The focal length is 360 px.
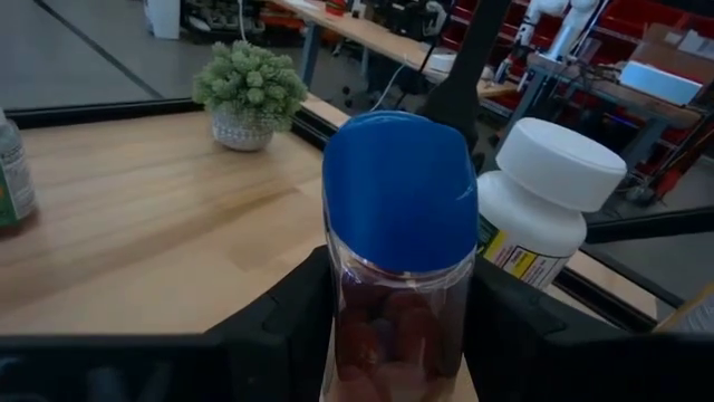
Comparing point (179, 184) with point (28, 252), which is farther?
point (179, 184)

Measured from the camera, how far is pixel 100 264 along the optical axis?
31.9 centimetres

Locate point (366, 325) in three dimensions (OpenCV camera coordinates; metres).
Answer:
(0.002, 0.028, 0.083)

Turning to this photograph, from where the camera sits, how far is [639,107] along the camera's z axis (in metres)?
1.909

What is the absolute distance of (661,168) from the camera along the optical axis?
3325 mm

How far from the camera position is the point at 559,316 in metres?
0.066

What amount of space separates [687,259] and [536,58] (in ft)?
6.323

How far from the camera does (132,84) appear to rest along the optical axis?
102.96 inches

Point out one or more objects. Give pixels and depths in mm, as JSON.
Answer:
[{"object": "blue-capped bottle", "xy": [401, 212], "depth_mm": 79}]

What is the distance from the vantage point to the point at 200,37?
390.8 cm

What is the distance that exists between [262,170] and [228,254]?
0.179m

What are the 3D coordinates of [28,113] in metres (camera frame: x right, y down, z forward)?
(-0.406, -0.112, 0.440)

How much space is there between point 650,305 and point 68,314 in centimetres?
69.0

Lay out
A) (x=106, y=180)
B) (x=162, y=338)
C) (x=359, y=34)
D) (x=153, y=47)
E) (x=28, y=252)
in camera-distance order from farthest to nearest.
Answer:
1. (x=153, y=47)
2. (x=359, y=34)
3. (x=106, y=180)
4. (x=28, y=252)
5. (x=162, y=338)

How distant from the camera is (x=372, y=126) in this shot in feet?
0.277

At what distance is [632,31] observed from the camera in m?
2.636

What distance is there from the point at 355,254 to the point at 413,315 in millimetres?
19

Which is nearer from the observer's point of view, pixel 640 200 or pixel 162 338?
pixel 162 338
